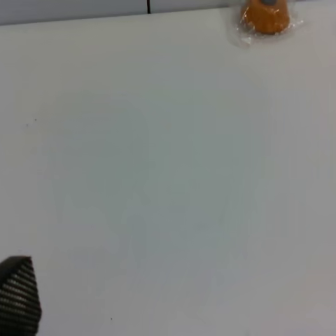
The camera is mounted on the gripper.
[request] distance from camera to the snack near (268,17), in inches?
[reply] 21 inches
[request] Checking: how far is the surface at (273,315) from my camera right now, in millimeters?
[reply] 296 millimeters
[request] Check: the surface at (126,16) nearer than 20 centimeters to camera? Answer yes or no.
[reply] no
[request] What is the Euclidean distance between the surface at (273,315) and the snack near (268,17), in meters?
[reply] 0.37 meters
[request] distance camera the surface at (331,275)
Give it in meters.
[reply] 0.32 meters
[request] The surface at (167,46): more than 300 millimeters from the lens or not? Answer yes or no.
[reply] yes
